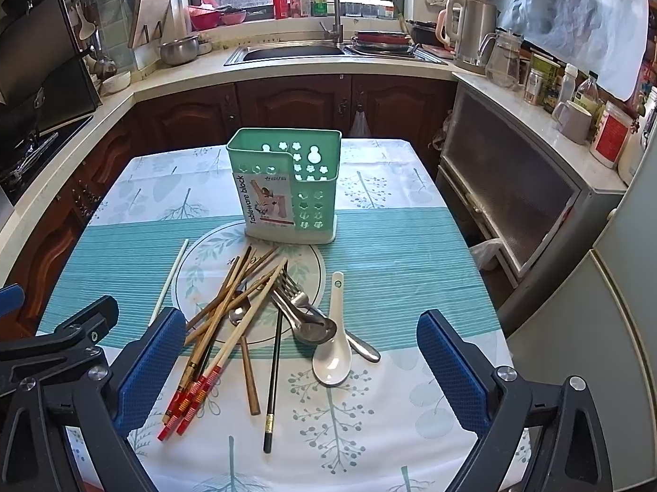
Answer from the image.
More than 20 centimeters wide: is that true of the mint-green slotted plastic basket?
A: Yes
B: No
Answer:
B
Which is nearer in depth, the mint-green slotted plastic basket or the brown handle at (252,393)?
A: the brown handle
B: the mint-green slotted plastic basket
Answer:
A
